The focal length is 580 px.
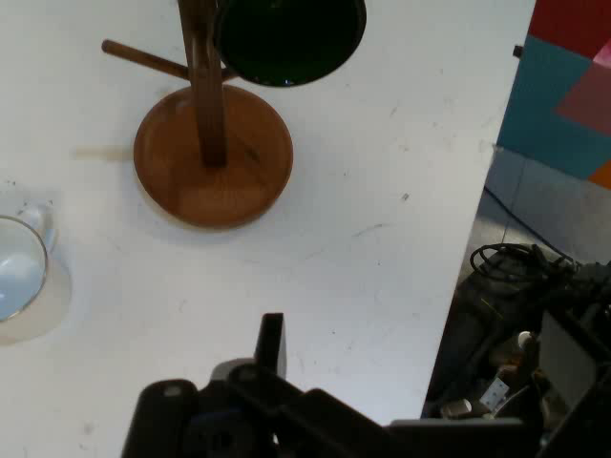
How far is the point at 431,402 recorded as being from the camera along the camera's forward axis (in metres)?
0.975

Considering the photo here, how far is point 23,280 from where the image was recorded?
50.6cm

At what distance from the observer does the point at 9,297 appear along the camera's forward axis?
0.500 m

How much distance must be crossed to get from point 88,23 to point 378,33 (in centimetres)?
30.7

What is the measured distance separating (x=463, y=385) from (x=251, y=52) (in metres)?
0.781

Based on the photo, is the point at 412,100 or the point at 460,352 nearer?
the point at 412,100

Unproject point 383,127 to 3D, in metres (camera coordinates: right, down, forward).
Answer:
(0.079, -0.103, 0.589)

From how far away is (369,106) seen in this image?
1.960 ft

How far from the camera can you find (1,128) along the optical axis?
1.833 ft

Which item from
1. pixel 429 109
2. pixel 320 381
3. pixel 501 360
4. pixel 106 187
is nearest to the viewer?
pixel 320 381

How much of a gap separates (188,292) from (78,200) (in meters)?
0.137

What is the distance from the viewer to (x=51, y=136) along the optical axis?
56.0cm

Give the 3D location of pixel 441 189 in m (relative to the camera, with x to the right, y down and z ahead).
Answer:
(0.133, -0.039, 0.569)

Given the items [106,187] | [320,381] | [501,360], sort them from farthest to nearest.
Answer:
[501,360]
[106,187]
[320,381]

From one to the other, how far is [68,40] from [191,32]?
0.980 ft

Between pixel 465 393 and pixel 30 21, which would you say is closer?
pixel 30 21

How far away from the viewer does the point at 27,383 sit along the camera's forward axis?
0.478m

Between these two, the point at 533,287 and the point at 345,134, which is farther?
the point at 533,287

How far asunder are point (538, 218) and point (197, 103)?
939 millimetres

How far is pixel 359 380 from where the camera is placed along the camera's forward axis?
19.52 inches

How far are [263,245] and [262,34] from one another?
8.68 inches

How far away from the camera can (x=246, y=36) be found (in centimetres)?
35.9

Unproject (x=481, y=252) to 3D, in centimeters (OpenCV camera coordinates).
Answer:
(30.6, 4.2, 101.3)
